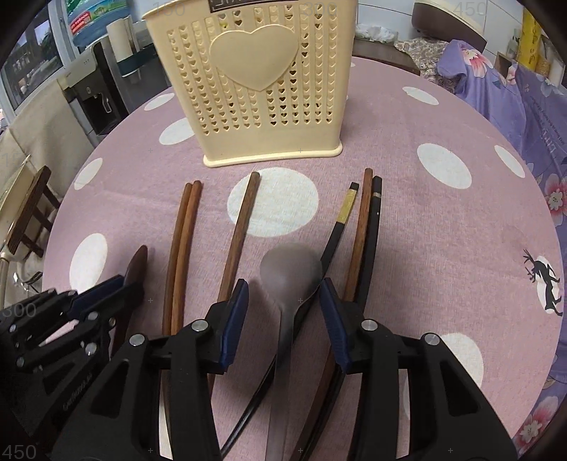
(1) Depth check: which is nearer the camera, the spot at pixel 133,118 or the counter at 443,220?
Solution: the counter at 443,220
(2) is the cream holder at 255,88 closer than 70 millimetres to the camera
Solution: no
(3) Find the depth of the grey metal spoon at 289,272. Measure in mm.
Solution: 119 millimetres
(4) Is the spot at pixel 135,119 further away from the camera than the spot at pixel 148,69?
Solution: no
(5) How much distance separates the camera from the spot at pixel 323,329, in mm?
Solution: 113 millimetres
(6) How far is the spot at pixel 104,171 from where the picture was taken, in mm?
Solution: 226 millimetres
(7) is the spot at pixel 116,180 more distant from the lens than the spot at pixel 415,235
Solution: yes
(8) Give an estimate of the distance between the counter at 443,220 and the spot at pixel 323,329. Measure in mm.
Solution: 128 millimetres
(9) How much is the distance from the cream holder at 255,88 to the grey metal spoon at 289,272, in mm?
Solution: 125 millimetres
